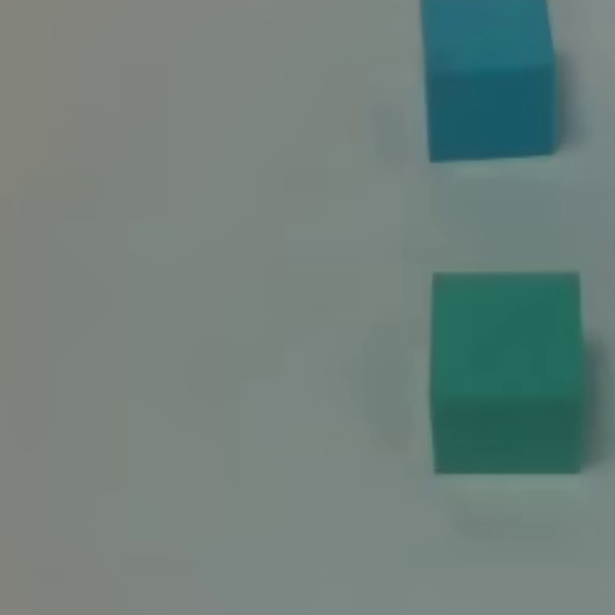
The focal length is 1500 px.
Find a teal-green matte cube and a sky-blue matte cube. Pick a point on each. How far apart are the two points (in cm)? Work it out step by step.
Teal-green matte cube: at (510, 374), depth ≈ 38.9 cm
Sky-blue matte cube: at (490, 72), depth ≈ 45.7 cm
Gap in the image plane ≈ 9.0 cm
Depth gap = 45.7 - 38.9 = 6.8 cm
Straight-line distance = sqrt(gap in the image plane^2 + depth gap^2) = sqrt(9.0^2 + 6.8^2) = 11.3 cm
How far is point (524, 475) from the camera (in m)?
0.41
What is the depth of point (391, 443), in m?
0.42
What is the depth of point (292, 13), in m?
0.53
